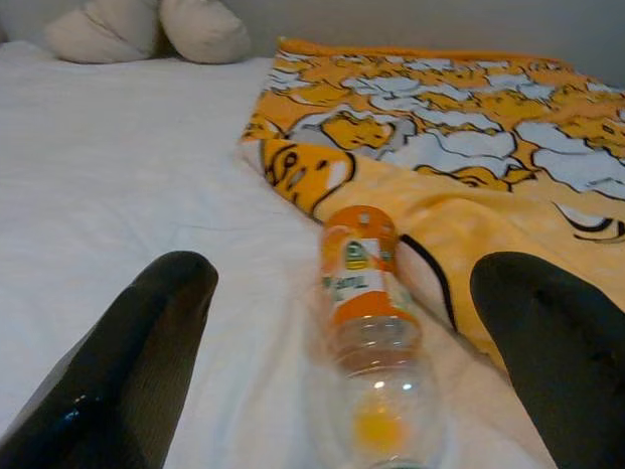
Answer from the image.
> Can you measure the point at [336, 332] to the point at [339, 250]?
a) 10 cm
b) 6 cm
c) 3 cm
b)
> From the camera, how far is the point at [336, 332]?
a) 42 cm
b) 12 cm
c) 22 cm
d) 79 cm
c)
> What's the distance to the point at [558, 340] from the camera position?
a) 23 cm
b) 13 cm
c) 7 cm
c)
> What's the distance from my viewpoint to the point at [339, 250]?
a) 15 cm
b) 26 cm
b)
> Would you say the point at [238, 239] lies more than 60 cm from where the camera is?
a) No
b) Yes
a)
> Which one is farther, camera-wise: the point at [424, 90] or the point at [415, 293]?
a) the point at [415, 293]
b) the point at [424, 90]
b)
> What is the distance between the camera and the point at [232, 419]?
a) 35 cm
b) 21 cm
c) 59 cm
b)
